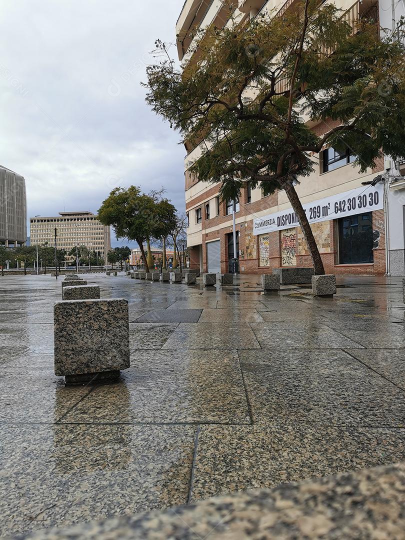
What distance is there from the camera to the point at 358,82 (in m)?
9.82

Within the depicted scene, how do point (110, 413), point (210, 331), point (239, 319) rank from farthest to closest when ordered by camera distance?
point (239, 319), point (210, 331), point (110, 413)

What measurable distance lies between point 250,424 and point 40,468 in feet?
3.52

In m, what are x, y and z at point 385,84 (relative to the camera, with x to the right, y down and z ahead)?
(4.63, -4.69, 9.46)

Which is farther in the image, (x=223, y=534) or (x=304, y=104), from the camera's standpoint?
(x=304, y=104)

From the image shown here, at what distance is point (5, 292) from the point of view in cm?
1622

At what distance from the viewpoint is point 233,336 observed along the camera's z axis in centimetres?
477

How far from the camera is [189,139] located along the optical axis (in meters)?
14.0

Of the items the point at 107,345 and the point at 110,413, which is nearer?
the point at 110,413

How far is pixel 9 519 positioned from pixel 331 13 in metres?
12.6

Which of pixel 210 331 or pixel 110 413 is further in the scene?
pixel 210 331

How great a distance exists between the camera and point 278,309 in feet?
24.6

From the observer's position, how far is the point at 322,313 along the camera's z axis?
6.65 meters

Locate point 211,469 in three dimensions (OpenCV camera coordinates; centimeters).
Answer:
(4, 85, 160)

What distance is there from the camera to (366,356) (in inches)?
141

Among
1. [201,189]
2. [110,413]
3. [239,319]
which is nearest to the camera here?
[110,413]

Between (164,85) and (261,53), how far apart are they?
9.74 feet

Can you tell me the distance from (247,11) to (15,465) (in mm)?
33368

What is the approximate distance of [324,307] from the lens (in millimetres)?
7547

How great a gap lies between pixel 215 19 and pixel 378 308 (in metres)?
34.1

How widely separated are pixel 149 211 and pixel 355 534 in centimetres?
3102

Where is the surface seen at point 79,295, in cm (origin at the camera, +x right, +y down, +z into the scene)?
(-164, 35, 501)

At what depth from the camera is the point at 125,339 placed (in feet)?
9.93
